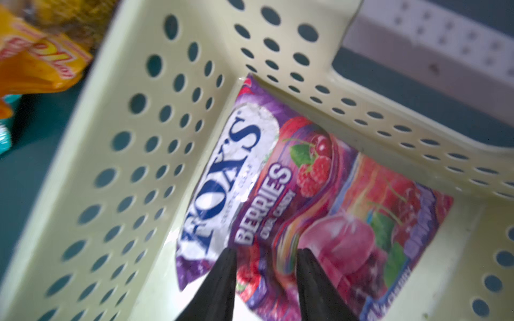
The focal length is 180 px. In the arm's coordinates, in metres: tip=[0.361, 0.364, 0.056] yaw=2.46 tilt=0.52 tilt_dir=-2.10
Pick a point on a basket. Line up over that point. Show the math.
Basket: pixel (91, 268)
Where the gripper would land: (264, 258)
Error right in the image ≈ -0.081 m
Error up in the image ≈ 0.000 m
Image right, in the arm's axes = (cos(yaw), sin(yaw)) = (cos(2.46), sin(2.46)) = (-0.777, 0.630)
Image up, in the arm's axes = (-sin(yaw), cos(yaw)) = (-0.630, -0.777)
Move = error right · image right + error up · image up = -0.081 · (-0.777, 0.630) + 0.000 · (-0.630, -0.777) = (0.063, -0.051) m
New position = tip + move = (0.361, 0.364) + (0.063, -0.051) = (0.424, 0.313) m
Length of the move = √(0.063² + (-0.051)²) = 0.081 m
Lined up before moving (within 0.02 m)? 0.081 ≥ 0.02, so no
